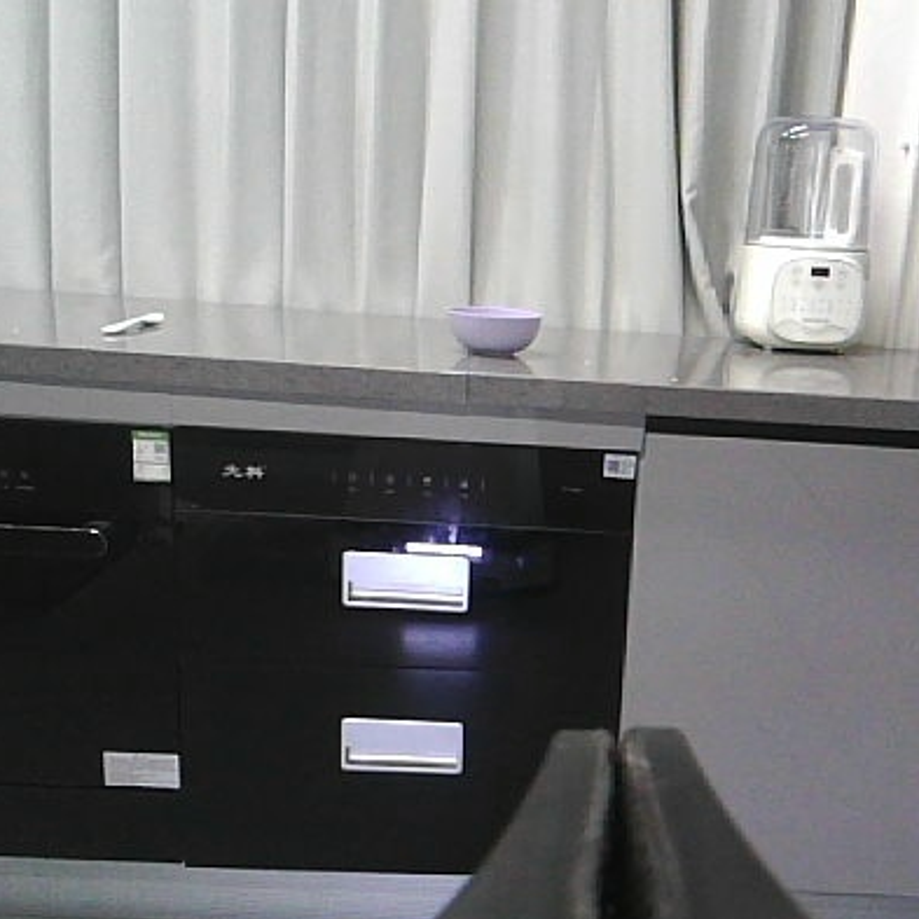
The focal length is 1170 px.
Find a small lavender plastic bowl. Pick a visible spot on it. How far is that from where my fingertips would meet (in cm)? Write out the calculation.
Where the fingertips would meet: pixel (623, 816), depth ≈ 12.0 cm
Small lavender plastic bowl: pixel (489, 328), depth ≈ 156.7 cm
Forward = object depth − fingertip depth = 156.7 − 12.0 = 144.7 cm
Right of the fingertips ≈ -17.8 cm
Down from the fingertips ≈ -29.3 cm
Total distance = √(forward² + right² + down²) = √(144.7² + (-17.8)² + (-29.3)²) = 148.7 cm
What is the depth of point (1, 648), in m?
1.54
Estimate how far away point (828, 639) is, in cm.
150.9
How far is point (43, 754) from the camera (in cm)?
158.6
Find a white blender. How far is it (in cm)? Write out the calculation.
Pixel: (800, 256)
Opposite edges: (795, 346), (809, 118)
Apparent size = √((809 − 795)² + (346 − 118)²) = 228 px
True size ≈ 32.9 cm
Depth = focal length × true size / apparent size = 1170 × 32.9 / 228 = 168.8 cm
